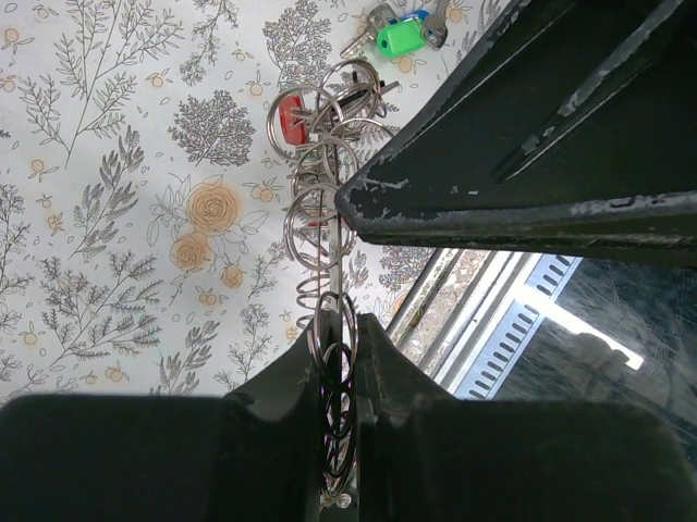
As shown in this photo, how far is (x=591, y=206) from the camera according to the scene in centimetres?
7.6

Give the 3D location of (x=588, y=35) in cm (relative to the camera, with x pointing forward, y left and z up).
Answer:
(8.4, -4.7, 4.6)

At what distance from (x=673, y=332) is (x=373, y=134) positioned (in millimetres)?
381

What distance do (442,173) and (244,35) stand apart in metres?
0.29

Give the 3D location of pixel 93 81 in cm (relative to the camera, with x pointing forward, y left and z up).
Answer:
(30.4, 18.8, 13.5)

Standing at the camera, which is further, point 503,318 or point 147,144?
point 503,318

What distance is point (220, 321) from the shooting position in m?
0.35

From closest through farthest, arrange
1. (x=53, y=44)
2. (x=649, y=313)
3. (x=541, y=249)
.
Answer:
(x=541, y=249)
(x=53, y=44)
(x=649, y=313)

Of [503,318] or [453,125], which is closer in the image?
[453,125]

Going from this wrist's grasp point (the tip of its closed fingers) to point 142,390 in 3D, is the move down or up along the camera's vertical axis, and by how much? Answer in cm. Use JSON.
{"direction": "down", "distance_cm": 8.6}

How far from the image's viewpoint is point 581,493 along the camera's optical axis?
0.095 ft

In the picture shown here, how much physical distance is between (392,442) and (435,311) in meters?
0.35

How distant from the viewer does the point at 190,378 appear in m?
0.36

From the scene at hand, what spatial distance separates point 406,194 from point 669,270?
45.8 cm

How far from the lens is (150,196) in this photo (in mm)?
326

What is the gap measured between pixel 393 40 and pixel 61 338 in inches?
13.80

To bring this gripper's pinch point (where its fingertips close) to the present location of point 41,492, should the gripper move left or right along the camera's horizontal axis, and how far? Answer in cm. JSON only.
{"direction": "left", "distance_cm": 1.8}

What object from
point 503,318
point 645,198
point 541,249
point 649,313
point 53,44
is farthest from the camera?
point 649,313

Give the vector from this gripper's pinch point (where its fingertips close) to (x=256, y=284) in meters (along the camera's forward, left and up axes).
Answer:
(0.205, 0.075, 0.004)

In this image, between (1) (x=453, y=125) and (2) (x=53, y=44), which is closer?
(1) (x=453, y=125)

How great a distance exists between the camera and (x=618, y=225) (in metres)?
0.08

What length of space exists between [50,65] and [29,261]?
0.14 metres

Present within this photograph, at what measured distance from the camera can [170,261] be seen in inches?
13.30

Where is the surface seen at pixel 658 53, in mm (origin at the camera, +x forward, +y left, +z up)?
(79, -58, 40)

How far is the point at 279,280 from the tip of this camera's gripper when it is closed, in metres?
0.22

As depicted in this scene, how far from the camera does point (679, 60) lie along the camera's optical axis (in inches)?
3.05

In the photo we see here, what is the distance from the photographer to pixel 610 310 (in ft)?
1.39
